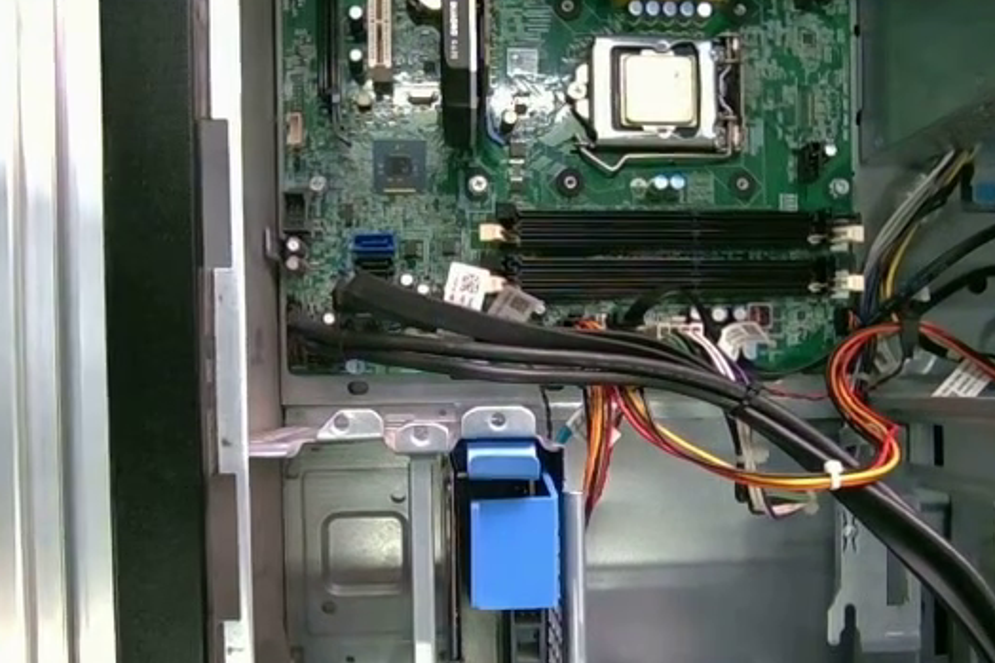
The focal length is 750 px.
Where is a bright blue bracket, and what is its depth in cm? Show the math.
Location: (515, 530)
Edge pixels: (513, 441), (513, 608)
Apparent span = 608 - 441 = 167 px
Actual span: about 3.9 cm
Depth = focal length * actual span / apparent span = 750 * 3.9 / 167 = 17.5 cm
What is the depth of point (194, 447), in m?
0.155
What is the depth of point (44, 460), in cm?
32.0
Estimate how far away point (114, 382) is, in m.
0.153
